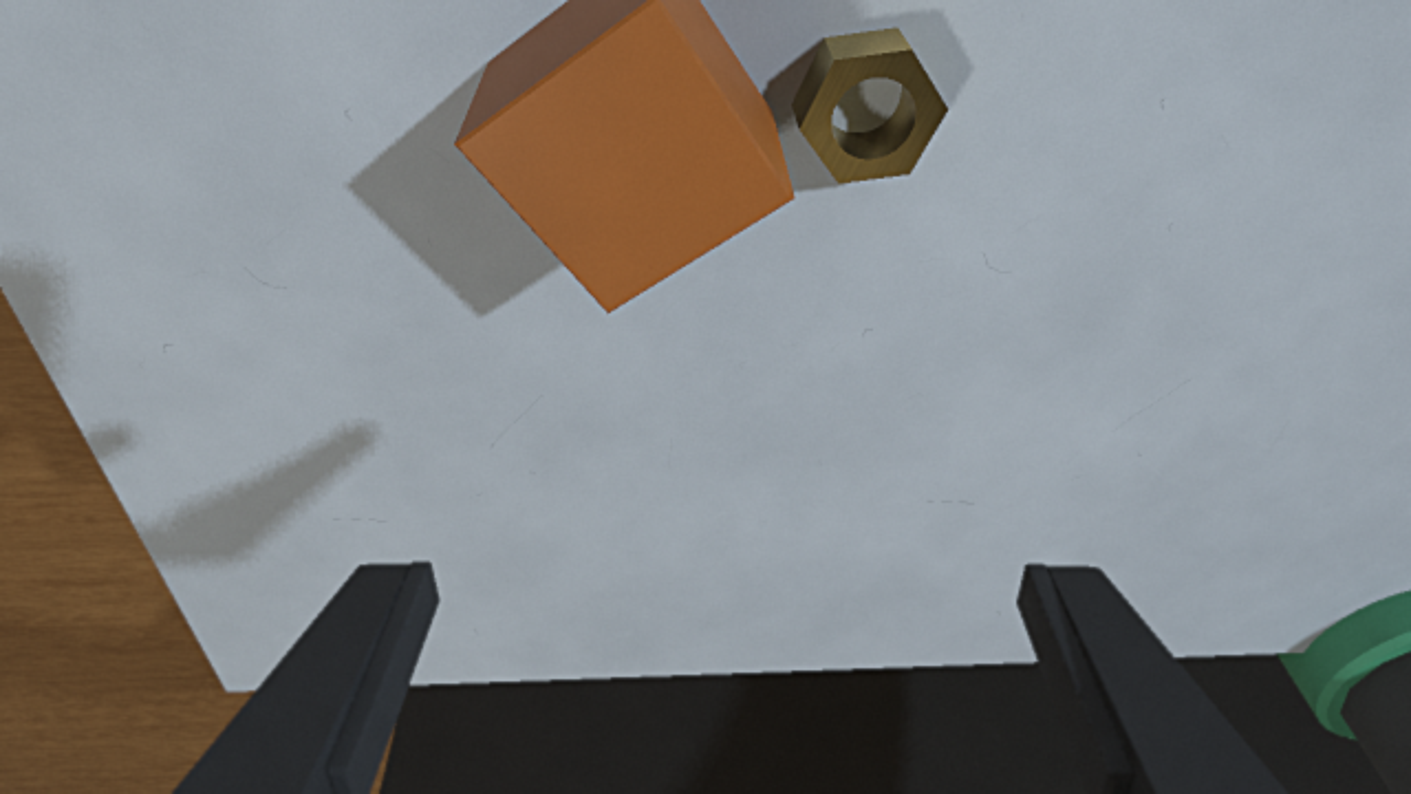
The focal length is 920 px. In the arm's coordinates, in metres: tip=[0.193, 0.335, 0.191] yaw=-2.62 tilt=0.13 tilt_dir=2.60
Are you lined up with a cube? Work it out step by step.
Cube: pixel (627, 140)
Going straight down, the gripper lands at: (692, 160)
Offset right in the picture: about -0.014 m
Offset up in the picture: about 0.004 m
Picture right, in the arm's axes = (cos(yaw), sin(yaw)) = (cos(-2.62), sin(-2.62)) = (-0.867, -0.498)
Picture up, in the arm's axes = (-sin(yaw), cos(yaw)) = (0.498, -0.867)
Move = offset right * picture right + offset up * picture up = -0.014 * (-0.867, -0.498) + 0.004 * (0.498, -0.867) = (0.014, 0.004) m
New position = tip + move = (0.193, 0.335) + (0.014, 0.004) = (0.207, 0.339) m
Distance to move = sqrt(0.014^2 + 0.004^2) = 0.015 m
Lined up (within 0.02 m)? 0.015 < 0.02, so yes
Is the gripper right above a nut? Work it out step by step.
Nut: pixel (885, 140)
Going straight down, the gripper lands at: (692, 160)
Offset right in the picture: about 0.051 m
Offset up in the picture: about -0.016 m (measured in the arm's xy plane; from this camera angle, the point appears above the landing spot)
Picture right, in the arm's axes = (cos(yaw), sin(yaw)) = (cos(-2.62), sin(-2.62)) = (-0.867, -0.498)
Picture up, in the arm's axes = (-sin(yaw), cos(yaw)) = (0.498, -0.867)
Move = offset right * picture right + offset up * picture up = 0.051 * (-0.867, -0.498) + (-0.016) * (0.498, -0.867) = (-0.052, -0.012) m
New position = tip + move = (0.193, 0.335) + (-0.052, -0.012) = (0.141, 0.323) m
Distance to move = sqrt((-0.052)^2 + (-0.012)^2) = 0.053 m
Lined up (within 0.02 m)? 0.053 >= 0.02, so no
